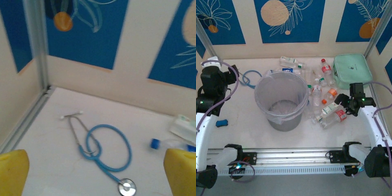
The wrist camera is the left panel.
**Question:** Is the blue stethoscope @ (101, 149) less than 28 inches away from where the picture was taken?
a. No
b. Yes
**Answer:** b

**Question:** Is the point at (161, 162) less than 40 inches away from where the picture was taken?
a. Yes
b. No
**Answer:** a

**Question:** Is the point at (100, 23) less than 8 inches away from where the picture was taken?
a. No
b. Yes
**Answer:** a

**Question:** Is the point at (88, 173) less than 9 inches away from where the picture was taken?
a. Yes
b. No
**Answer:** b

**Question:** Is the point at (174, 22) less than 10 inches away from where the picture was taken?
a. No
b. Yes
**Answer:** a

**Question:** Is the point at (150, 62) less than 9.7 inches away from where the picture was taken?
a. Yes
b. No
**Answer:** b

